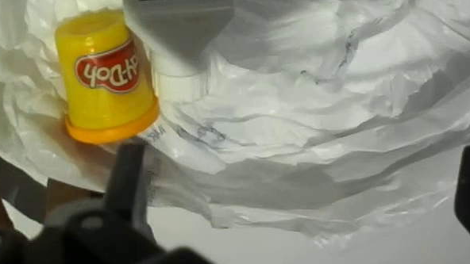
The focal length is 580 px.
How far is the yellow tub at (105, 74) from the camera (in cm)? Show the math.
Real span ≈ 4.5 cm
Edges: (63, 83), (150, 70)
Span in pixels = √((150 − 63)² + (83 − 70)²) = 88 px
Depth = focal length × real span / span in pixels = 580 × 4.5 / 88 = 29.7 cm
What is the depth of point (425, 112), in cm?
36.9
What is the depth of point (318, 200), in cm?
35.8
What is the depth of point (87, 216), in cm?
11.5
